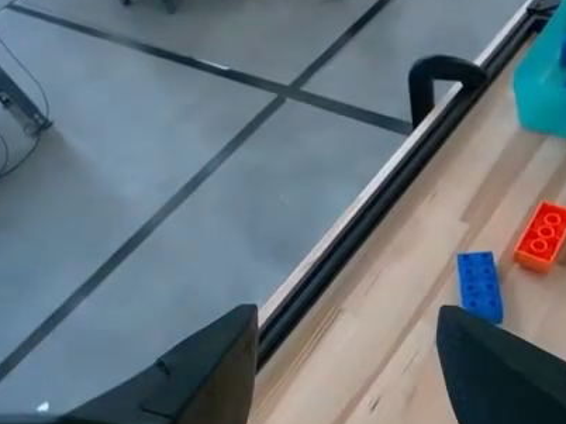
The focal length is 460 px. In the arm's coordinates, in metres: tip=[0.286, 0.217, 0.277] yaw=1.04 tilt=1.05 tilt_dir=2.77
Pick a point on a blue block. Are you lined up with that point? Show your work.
Blue block: at (478, 275)
Spot straight below the gripper: below the image
Gap right in the image ≈ 0.064 m
Gap up in the image ≈ 0.179 m
Image right, in the arm's axes = (cos(yaw), sin(yaw)) = (cos(1.04), sin(1.04)) = (0.506, 0.862)
Image up, in the arm's axes = (-sin(yaw), cos(yaw)) = (-0.862, 0.506)
Move = gap right * image right + gap up * image up = 0.064 * (0.506, 0.862) + 0.179 * (-0.862, 0.506) = (-0.122, 0.146) m
Target = tip + move = (0.286, 0.217) + (-0.122, 0.146) = (0.164, 0.363) m
Length of the move = sqrt((-0.122)^2 + 0.146^2) = 0.190 m
Lined up (within 0.02 m)? 0.190 >= 0.02, so no
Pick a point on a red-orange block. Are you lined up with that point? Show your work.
Red-orange block: at (551, 224)
Spot straight below the gripper: below the image
Gap right in the image ≈ 0.136 m
Gap up in the image ≈ 0.218 m
Image right, in the arm's axes = (cos(yaw), sin(yaw)) = (cos(1.04), sin(1.04)) = (0.506, 0.862)
Image up, in the arm's axes = (-sin(yaw), cos(yaw)) = (-0.862, 0.506)
Move = gap right * image right + gap up * image up = 0.136 * (0.506, 0.862) + 0.218 * (-0.862, 0.506) = (-0.119, 0.228) m
Target = tip + move = (0.286, 0.217) + (-0.119, 0.228) = (0.167, 0.445) m
Length of the move = sqrt((-0.119)^2 + 0.228^2) = 0.257 m
Lined up (within 0.02 m)? 0.257 >= 0.02, so no
